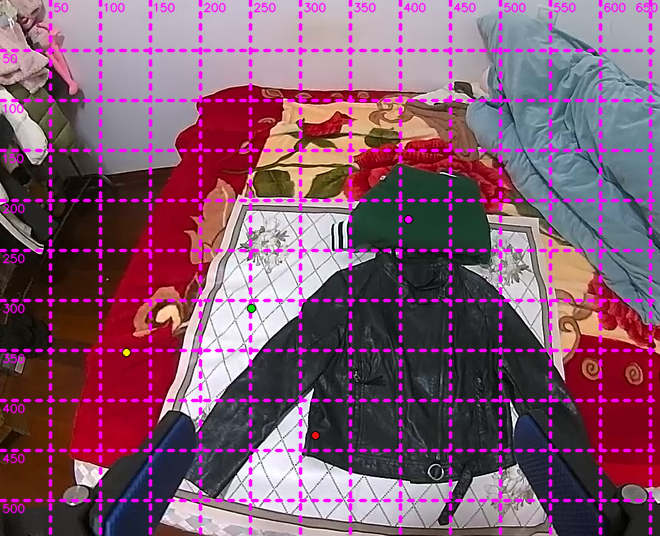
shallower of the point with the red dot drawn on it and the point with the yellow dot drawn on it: the point with the red dot drawn on it
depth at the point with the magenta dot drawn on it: 82 centimeters
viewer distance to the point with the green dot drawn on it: 80 centimeters
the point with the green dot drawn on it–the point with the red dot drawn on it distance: 31 centimeters
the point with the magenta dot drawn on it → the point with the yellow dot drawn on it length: 70 centimeters
